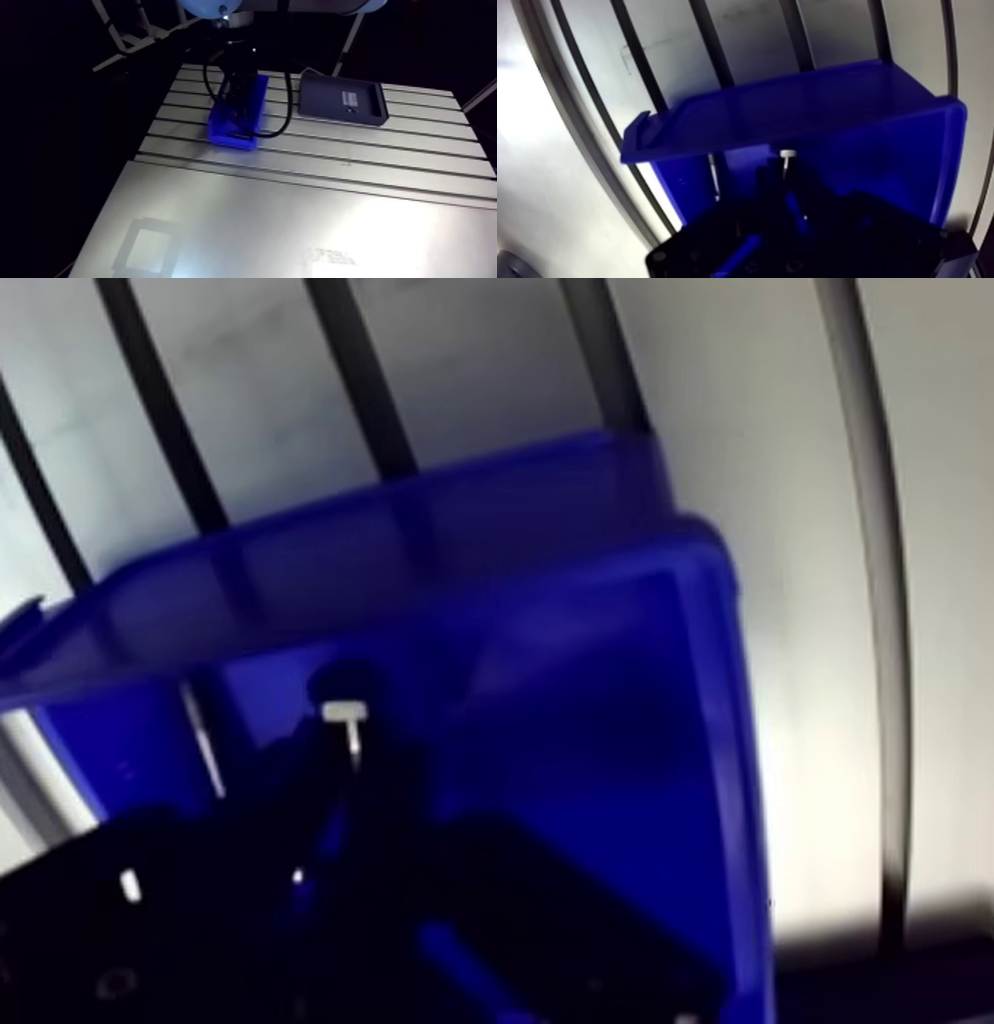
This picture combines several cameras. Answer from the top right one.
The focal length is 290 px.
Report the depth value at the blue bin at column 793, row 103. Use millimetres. approx. 128 millimetres
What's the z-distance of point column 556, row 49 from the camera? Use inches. approx. 7.0 inches
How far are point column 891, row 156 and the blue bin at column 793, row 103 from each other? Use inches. approx. 3.9 inches
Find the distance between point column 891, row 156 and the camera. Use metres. approx. 0.175 metres
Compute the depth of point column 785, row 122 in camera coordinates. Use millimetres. approx. 113 millimetres
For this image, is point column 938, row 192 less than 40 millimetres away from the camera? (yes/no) no
